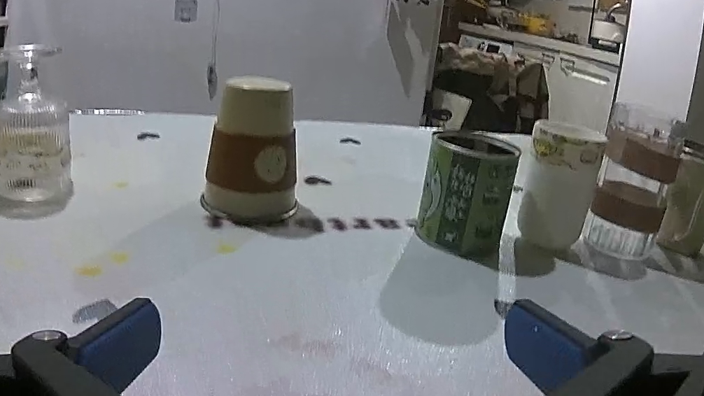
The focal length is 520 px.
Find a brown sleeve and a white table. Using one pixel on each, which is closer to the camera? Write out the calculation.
Brown sleeve: pixel (252, 150), depth ≈ 39.1 cm
White table: pixel (305, 334), depth ≈ 27.5 cm
Depths: 27.5 < 39.1
Answer: white table
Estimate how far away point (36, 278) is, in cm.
28.1
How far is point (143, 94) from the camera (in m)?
1.229
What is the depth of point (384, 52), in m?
1.330
